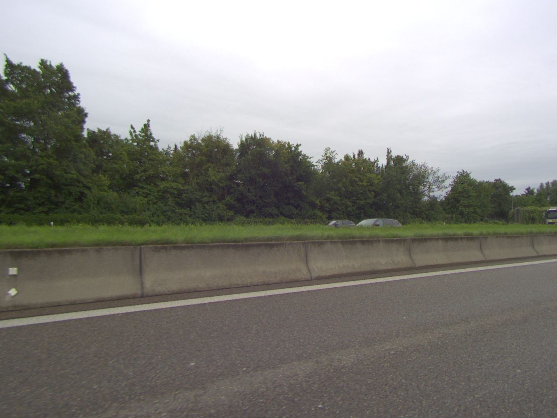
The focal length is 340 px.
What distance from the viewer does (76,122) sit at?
34.8 metres

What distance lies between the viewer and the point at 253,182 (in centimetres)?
4153

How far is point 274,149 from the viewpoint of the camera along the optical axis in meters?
41.5

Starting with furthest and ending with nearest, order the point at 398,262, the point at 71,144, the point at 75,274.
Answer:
1. the point at 71,144
2. the point at 398,262
3. the point at 75,274

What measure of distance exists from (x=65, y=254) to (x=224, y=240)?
8.89 feet

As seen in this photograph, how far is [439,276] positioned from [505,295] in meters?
1.70

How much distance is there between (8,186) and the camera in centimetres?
2888

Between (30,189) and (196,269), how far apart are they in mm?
35250

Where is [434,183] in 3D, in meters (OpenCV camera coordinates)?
(26.99, -4.23, 60.21)

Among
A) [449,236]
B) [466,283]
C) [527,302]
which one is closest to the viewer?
[527,302]

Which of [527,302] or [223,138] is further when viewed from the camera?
[223,138]

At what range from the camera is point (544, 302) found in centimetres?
598

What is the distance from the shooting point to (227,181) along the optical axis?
40.7 meters

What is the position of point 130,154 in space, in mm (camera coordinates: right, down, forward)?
(-17666, -6282, 40271)

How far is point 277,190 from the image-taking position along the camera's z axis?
158ft

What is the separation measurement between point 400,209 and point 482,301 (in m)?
51.2

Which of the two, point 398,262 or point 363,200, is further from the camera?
point 363,200

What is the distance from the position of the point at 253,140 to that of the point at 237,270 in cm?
3661

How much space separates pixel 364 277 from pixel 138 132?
38.2 m

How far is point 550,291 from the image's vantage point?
22.7ft

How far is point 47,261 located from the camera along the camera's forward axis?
16.6 ft

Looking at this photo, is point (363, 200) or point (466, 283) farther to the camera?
point (363, 200)

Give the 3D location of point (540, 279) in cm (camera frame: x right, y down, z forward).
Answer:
(594, 155, 797)
